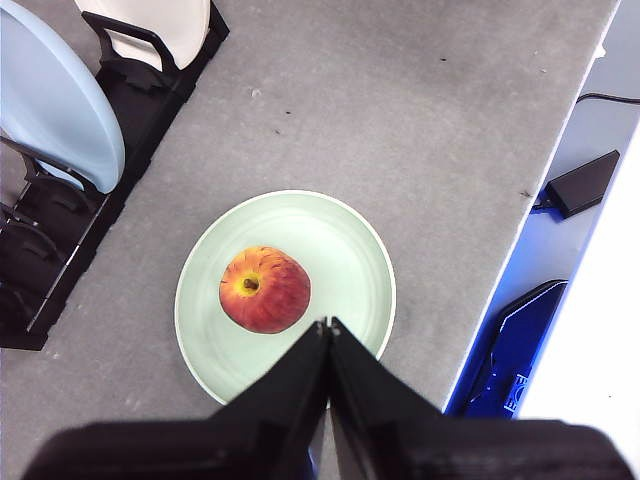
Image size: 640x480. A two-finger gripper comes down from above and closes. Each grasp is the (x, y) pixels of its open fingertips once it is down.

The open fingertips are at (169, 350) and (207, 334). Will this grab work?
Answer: Yes

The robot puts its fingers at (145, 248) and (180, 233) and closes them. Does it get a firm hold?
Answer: No

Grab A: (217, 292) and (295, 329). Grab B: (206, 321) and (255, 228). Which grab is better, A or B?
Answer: A

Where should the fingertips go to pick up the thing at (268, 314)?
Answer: [[240, 339], [289, 243]]

